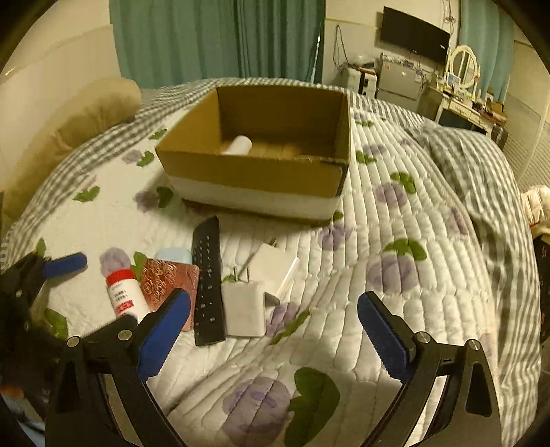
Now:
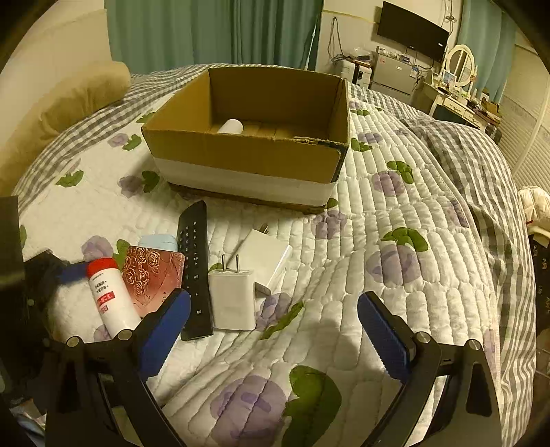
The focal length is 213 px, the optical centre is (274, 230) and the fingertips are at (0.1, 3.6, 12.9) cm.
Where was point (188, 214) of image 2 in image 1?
[202, 228]
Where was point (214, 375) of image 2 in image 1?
[226, 377]
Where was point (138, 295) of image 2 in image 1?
[154, 304]
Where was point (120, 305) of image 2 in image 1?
[138, 313]
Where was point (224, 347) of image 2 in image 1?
[236, 352]
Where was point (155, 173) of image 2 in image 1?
[169, 189]
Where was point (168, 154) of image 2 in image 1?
[181, 173]
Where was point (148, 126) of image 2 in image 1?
[161, 146]
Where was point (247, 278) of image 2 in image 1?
[257, 288]
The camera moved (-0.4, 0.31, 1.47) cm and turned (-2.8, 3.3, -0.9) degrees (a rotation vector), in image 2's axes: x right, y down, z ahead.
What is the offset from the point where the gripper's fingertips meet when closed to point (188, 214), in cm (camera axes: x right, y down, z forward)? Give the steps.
In image 1: (202, 228)
Lens distortion: small
Without the rotation = (202, 228) rotated by (2.8, -3.3, 0.9) degrees = (188, 216)
Disparity in y = 216 − 214 = 2 px, too small to triangulate
Depth by eye ≈ 23.1 cm
Right of the camera ≈ -10.0 cm
Down from the camera ≈ -1.9 cm
From the fingertips = (right, down, depth) − fingertips = (-10.0, -1.9, 23.1) − (0.1, 3.6, 12.9) = (-10.1, -5.5, 10.2) cm
Would the fingertips close on that exact spot? no
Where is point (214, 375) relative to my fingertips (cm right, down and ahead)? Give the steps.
In image 1: (226, 377)
Lens distortion: too large to triangulate
Depth by eye ≈ 11.7 cm
Right of the camera ≈ -4.2 cm
Down from the camera ≈ 10.0 cm
From the fingertips = (right, down, depth) − fingertips = (-4.2, 10.0, 11.7) − (0.1, 3.6, 12.9) = (-4.3, 6.4, -1.2) cm
Would the fingertips close on that exact spot? no
